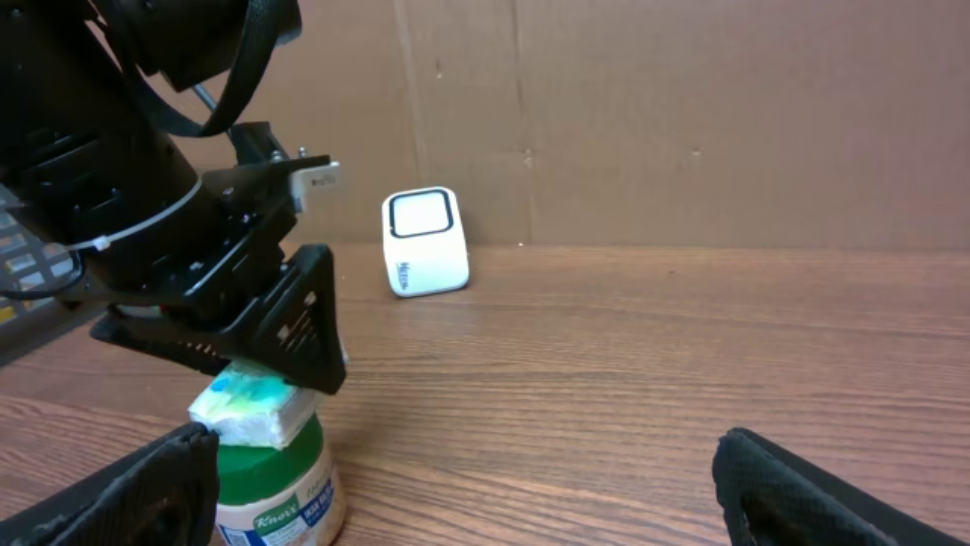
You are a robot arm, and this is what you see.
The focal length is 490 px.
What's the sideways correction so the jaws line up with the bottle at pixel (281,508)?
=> 102 millimeters to the left.
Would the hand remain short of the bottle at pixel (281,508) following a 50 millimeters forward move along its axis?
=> Yes.
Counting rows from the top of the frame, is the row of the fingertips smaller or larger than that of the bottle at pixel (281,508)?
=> Smaller.
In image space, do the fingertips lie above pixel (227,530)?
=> Yes.
